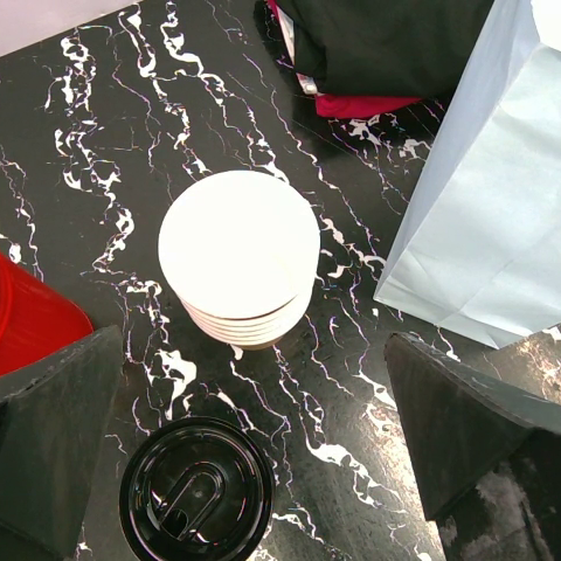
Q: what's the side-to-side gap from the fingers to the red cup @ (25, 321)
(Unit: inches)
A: 5.7 inches to the left or so.
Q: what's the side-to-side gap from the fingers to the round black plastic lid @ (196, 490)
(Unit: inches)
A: 1.5 inches to the left or so.
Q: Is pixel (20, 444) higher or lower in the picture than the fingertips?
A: Pixel (20, 444) is lower in the picture.
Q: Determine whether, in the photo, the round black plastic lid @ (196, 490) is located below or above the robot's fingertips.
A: The round black plastic lid @ (196, 490) appears below the robot's fingertips in the photo.
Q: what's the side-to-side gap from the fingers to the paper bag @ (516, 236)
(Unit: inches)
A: 5.2 inches to the right or so.
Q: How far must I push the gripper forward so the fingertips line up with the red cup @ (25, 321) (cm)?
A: That'd be 8.1 centimetres.
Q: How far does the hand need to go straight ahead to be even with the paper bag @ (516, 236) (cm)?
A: 9.0 centimetres along the approach axis.
